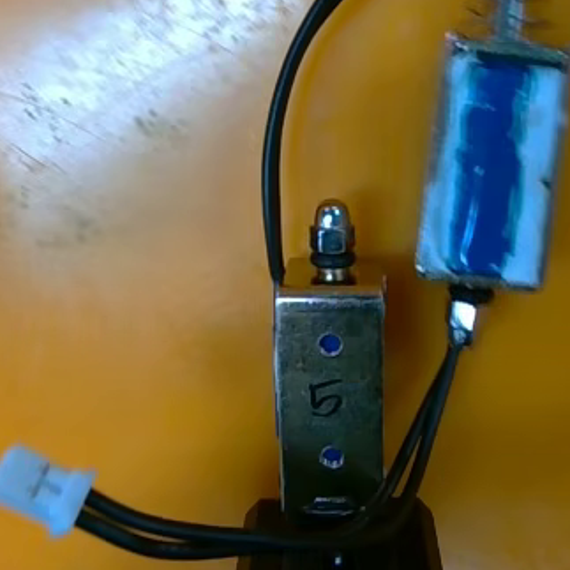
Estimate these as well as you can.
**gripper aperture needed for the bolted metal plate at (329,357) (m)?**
About 0.013 m

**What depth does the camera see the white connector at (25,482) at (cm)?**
About 10.6 cm

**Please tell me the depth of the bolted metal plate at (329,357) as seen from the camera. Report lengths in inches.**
About 3.4 in

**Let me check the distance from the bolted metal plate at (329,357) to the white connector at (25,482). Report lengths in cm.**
About 5.6 cm

